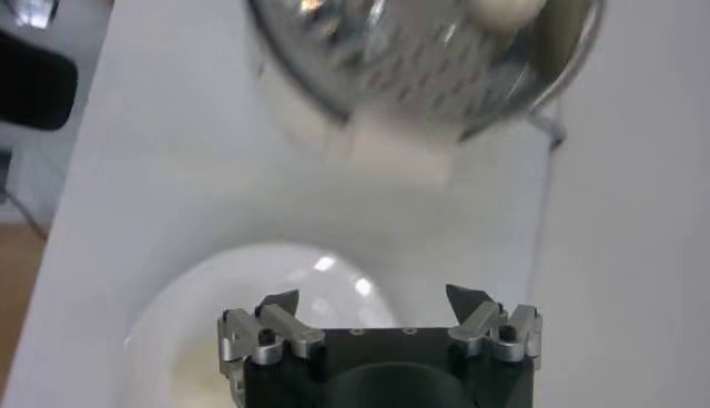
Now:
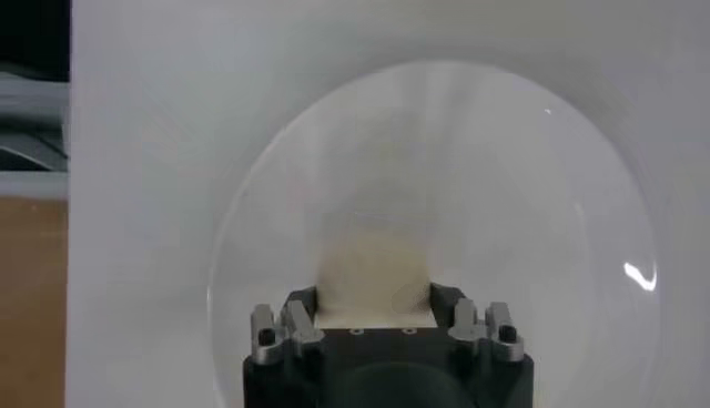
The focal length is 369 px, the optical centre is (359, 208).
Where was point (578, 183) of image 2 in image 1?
[363, 323]
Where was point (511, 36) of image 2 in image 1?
[338, 228]
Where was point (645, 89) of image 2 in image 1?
[416, 269]
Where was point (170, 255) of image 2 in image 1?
[86, 340]
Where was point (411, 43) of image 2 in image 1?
[273, 226]
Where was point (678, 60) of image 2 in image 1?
[439, 254]
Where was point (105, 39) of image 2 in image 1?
[76, 199]
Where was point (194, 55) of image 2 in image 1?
[132, 216]
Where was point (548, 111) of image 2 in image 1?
[348, 279]
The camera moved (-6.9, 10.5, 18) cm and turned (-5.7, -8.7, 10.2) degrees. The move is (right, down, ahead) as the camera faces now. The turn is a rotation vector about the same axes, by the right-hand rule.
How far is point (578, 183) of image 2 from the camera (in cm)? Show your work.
Same point in image 1: (363, 323)
Lens distortion: small
Corrected for the turn = (363, 323) rotated by (5.7, 8.7, -10.2) degrees = (436, 278)
Parallax in x = 436 - 578 = -142 px
Pixels from centre = 436 - 359 = 77 px
Depth = (focal length × move right - pixels from centre × move ahead) / parallax = (369 × (-6.9) - 77 × 18) / (-142) = (-2546.1 - 1386) / (-142) = -3932.1 / (-142) = 27.7 cm
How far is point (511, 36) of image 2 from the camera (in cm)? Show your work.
Same point in image 1: (338, 228)
Lens distortion: small
Corrected for the turn = (338, 228) rotated by (5.7, 8.7, -10.2) degrees = (395, 190)
Parallax in y = 190 - 36 = 154 px
Pixels from centre = 190 - 208 = -18 px
Depth = (focal length × move down - pixels from centre × move ahead) / parallax = (369 × 10.5 - (-18) × 18) / 154 = (3874.5 - (-324)) / 154 = 4198.5 / 154 = 27.3 cm
